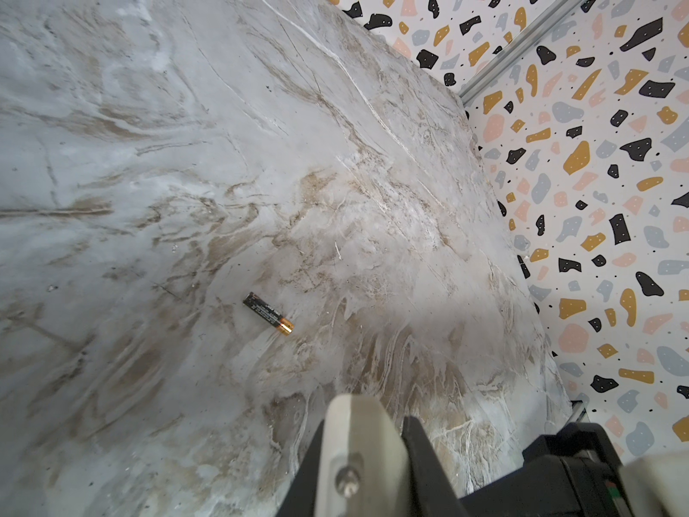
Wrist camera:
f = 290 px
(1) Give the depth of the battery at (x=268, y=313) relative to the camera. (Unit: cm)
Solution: 23.0
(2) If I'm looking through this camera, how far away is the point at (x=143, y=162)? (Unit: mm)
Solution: 226
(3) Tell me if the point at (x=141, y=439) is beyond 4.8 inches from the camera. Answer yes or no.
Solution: yes
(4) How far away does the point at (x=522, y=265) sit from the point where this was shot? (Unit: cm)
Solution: 65.5
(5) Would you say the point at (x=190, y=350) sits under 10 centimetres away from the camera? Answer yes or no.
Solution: no
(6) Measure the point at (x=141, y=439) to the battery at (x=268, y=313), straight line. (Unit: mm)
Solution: 99
